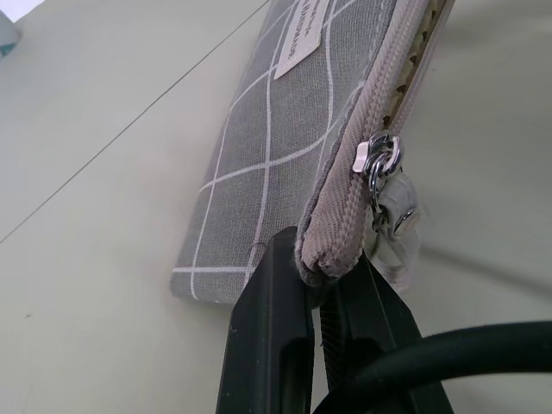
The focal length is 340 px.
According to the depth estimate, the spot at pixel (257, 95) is sixteen centimetres from the camera.
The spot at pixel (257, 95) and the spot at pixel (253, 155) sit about four centimetres from each other.
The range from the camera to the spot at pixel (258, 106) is fifteen centimetres.
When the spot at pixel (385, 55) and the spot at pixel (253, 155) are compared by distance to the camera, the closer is the spot at pixel (385, 55).
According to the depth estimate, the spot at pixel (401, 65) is seven centimetres from the camera.
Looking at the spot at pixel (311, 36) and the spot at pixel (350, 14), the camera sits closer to the spot at pixel (350, 14).
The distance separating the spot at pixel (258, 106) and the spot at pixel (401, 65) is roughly nine centimetres.
